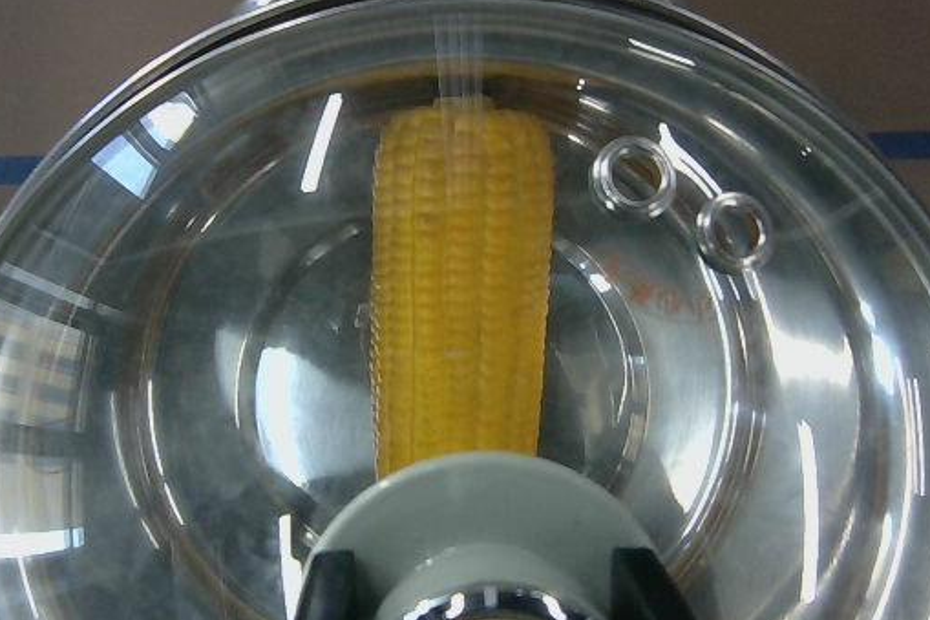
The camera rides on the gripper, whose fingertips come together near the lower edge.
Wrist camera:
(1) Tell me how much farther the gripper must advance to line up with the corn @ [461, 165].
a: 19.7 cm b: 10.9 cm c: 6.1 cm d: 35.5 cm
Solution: c
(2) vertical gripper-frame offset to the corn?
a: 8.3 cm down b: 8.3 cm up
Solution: b
